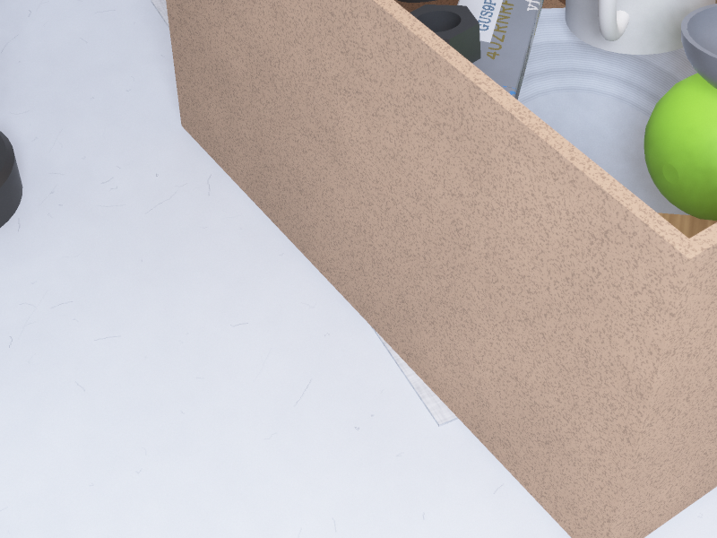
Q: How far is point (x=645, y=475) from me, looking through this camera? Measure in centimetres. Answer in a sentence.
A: I'd say 58.0 cm.
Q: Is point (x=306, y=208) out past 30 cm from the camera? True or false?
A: true
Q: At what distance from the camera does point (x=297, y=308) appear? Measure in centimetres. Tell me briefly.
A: About 74.0 cm.
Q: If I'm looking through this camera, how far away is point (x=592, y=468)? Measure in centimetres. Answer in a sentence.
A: I'd estimate 58.8 cm.
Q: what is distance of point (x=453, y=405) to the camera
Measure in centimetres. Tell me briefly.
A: Roughly 68.3 cm.
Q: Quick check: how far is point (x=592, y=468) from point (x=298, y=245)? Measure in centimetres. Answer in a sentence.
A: It's about 25.2 cm.
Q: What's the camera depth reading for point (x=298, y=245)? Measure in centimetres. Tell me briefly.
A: About 76.6 cm.
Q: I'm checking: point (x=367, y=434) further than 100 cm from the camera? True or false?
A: false
